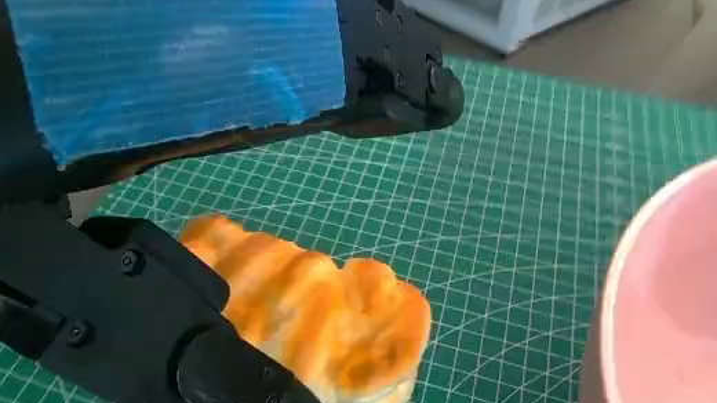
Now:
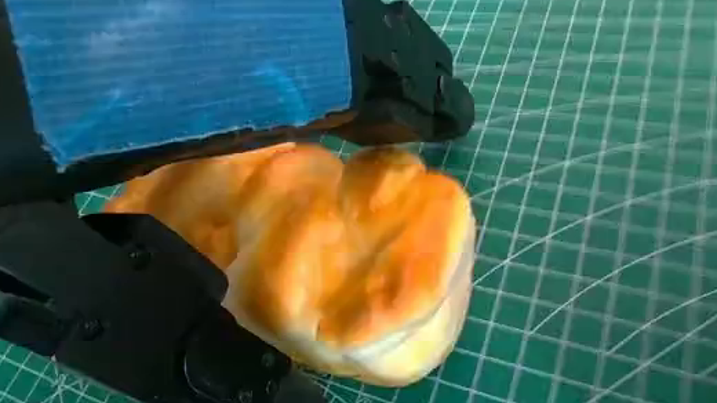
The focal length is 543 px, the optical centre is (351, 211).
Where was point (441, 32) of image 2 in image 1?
[384, 168]
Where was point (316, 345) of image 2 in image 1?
[334, 392]
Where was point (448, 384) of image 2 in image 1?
out of view
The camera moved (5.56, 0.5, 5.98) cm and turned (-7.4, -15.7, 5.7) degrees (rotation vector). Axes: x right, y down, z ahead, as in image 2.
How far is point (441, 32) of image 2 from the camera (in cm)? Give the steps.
Match in image 1: (384, 168)
Lens distortion: small
Without the rotation = (384, 168) rotated by (7.4, 15.7, -5.7) degrees = (533, 80)
Parallax in x = 533 - 441 = 92 px
Pixels from centre = 533 - 351 = 182 px
Depth = (focal length * move right - pixels from centre * move ahead) / parallax = (543 * 5.56 - 182 * 5.98) / 92 = (3019.08 - 1088.36) / 92 = 1930.72 / 92 = 21.0 cm
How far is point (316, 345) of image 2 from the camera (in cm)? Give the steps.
Match in image 1: (334, 392)
Lens distortion: small
Without the rotation = (334, 392) rotated by (7.4, 15.7, -5.7) degrees = (498, 315)
Parallax in x = 498 - 316 = 182 px
Pixels from centre = 498 - 351 = 147 px
Depth = (focal length * move right - pixels from centre * move ahead) / parallax = (543 * 5.56 - 147 * 5.98) / 182 = (3019.08 - 879.06) / 182 = 2140.02 / 182 = 11.8 cm
